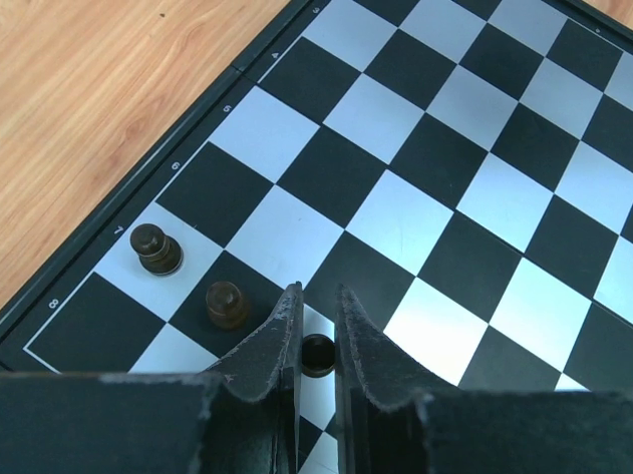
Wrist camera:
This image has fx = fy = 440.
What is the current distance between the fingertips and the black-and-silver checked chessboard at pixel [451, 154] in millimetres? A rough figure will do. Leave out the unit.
98

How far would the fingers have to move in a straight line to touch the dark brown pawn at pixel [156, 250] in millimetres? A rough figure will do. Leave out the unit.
59

